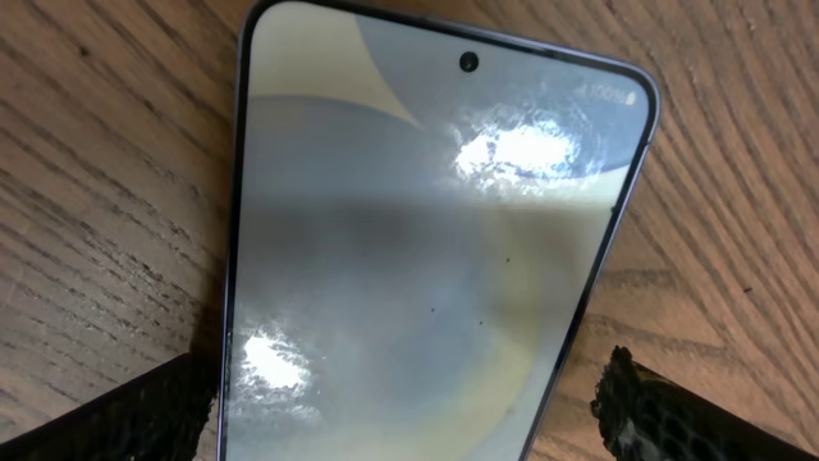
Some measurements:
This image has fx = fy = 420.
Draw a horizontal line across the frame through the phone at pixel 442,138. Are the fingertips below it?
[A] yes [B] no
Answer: [A]
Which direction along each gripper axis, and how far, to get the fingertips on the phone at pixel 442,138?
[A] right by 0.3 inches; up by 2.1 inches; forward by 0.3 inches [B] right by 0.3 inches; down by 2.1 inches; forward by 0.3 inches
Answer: [A]
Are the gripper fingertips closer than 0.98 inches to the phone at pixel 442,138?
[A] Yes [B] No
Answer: [B]
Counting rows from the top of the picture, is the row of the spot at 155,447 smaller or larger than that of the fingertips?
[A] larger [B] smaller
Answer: [A]
